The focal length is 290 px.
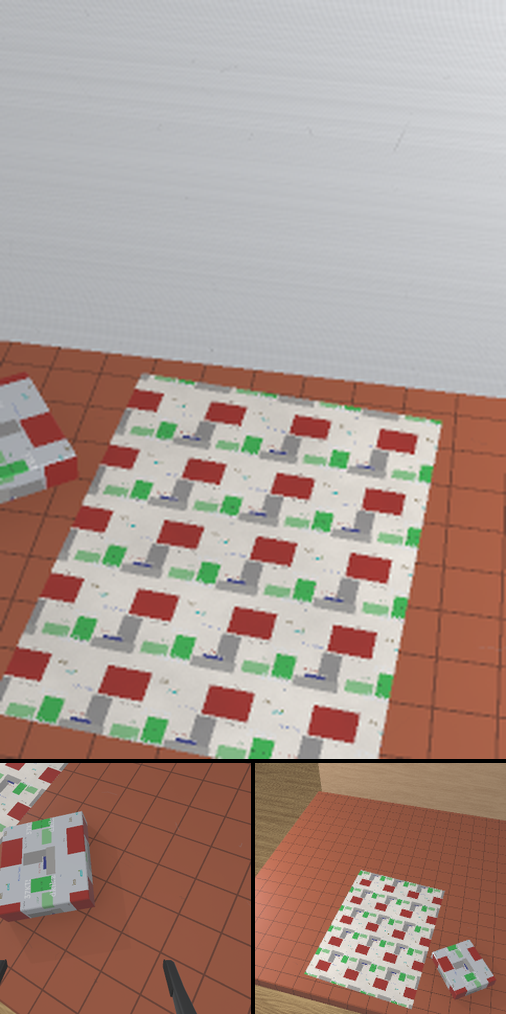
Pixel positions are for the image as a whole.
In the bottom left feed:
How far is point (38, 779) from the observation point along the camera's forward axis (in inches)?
12.88

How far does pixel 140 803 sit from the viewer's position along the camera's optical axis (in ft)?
0.959

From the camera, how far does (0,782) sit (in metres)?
0.335

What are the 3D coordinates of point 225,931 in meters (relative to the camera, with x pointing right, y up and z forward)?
(0.077, -0.033, 0.231)

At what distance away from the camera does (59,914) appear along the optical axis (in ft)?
0.839

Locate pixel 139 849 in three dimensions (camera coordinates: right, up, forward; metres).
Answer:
(0.013, 0.038, 0.271)

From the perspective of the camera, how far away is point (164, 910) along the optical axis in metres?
0.244

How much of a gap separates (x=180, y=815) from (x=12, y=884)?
172mm

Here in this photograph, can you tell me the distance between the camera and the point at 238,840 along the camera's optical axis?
0.260m

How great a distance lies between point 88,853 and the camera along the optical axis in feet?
0.885

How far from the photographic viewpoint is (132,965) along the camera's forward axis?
0.230m

